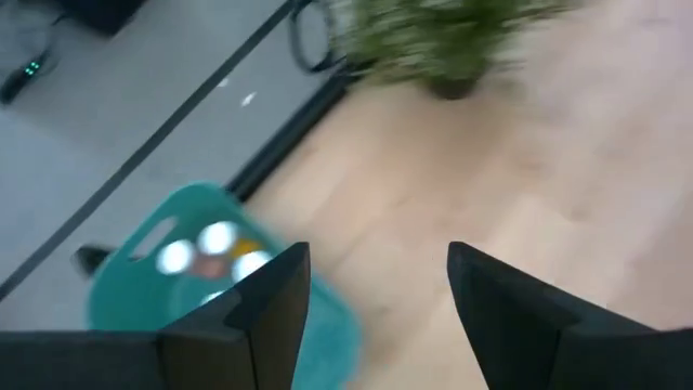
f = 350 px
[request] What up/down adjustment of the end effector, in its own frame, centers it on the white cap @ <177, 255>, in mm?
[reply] 85 millimetres down
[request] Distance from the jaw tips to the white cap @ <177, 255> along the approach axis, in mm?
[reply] 153 millimetres
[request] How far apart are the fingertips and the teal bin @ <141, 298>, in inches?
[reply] 11.3 inches
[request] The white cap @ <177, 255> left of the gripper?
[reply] yep
